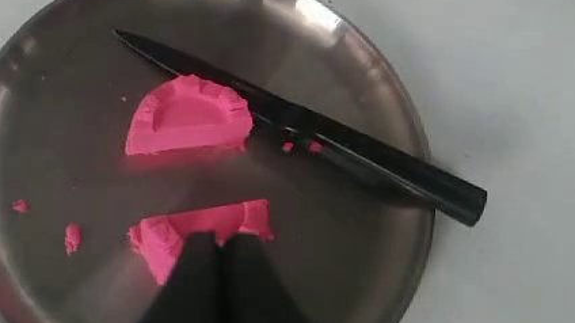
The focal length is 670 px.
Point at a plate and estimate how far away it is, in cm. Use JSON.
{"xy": [57, 97], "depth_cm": 38.4}
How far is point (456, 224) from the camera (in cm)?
38.4
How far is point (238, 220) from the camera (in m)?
0.344
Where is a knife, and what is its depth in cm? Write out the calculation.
Location: (355, 151)
Endpoints: (289, 140), (304, 107)
Size in pixels = √((304 - 289)² + (140 - 107)²) = 36 px
Actual size ≈ 2.2 cm
Depth = focal length · actual size / size in pixels = 670 · 2.2 / 36 = 40.9 cm
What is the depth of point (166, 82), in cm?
39.7
